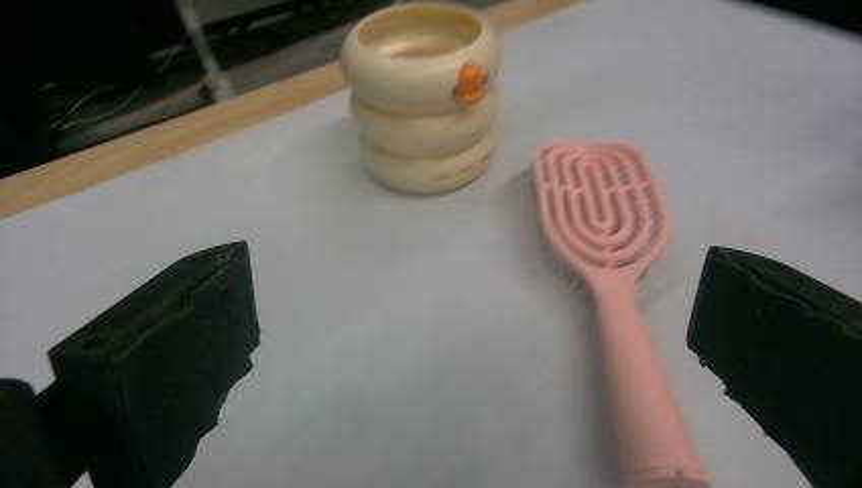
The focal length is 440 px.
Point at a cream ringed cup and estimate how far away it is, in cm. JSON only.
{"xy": [423, 96], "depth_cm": 25.6}
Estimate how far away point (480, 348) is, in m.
0.239
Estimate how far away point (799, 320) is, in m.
0.068
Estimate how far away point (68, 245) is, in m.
0.305
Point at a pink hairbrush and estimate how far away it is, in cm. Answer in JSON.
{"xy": [610, 265], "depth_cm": 23.9}
